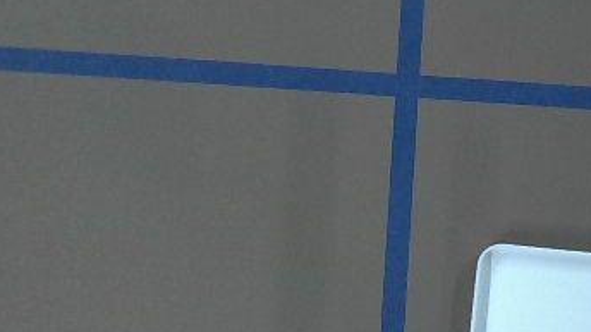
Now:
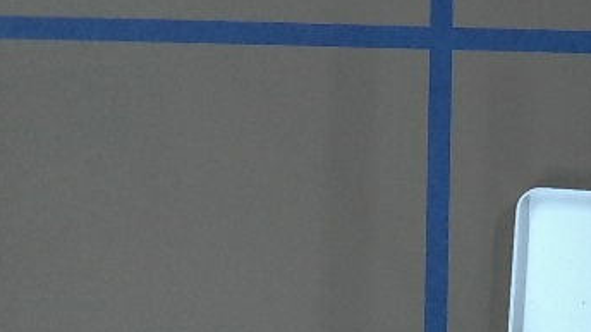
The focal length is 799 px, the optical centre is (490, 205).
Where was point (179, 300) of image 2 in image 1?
out of view
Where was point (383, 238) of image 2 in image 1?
[339, 289]
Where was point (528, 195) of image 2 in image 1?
[489, 251]
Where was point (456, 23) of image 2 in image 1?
[423, 70]
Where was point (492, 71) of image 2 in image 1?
[458, 121]
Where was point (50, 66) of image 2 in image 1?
[0, 97]
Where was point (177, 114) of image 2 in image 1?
[130, 152]
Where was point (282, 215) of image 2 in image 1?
[234, 262]
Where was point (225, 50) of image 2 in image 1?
[184, 89]
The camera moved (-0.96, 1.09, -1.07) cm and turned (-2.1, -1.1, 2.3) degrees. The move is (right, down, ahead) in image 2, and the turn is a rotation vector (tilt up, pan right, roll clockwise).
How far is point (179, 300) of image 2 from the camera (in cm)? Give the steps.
Same point in image 1: out of view, so can't triangulate
Depth ≈ 34.9 cm
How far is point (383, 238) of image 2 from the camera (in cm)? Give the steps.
Same point in image 1: (339, 289)
Lens distortion: small
With the camera's turn undone = (339, 289) rotated by (2.1, 1.1, -2.3) degrees = (358, 265)
Shift in y = 265 - 238 = 27 px
Pixels from centre = 265 - 205 = 60 px
Depth = (focal length * move down - pixels from centre * move ahead) / shift = (799 * 1.09 - 60 * (-1.07)) / 27 = (870.91 - (-64.2)) / 27 = 935.11 / 27 = 34.6 cm
